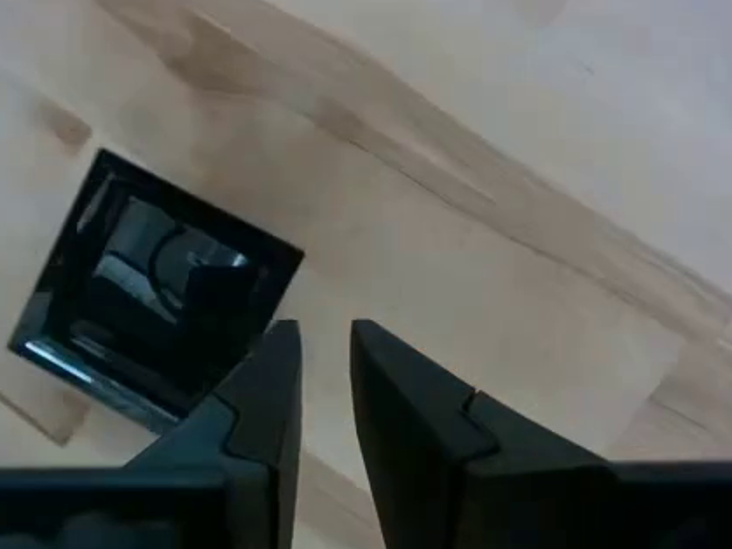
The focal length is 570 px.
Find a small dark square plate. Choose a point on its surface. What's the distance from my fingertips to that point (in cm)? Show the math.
Where the fingertips would meet: at (337, 350), depth: about 10.9 cm
Small dark square plate: at (165, 280), depth: about 16.1 cm
Ahead = object depth - fingertip depth = 16.1 - 10.9 = 5.2 cm
Right of the fingertips: about -4.4 cm
Down from the fingertips: about -1.1 cm
Straight-line distance = sqrt(ahead^2 + right^2 + down^2) = sqrt(5.2^2 + (-4.4)^2 + (-1.1)^2) = 6.9 cm
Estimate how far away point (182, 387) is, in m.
0.162
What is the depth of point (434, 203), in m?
0.157
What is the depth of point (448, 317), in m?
0.157
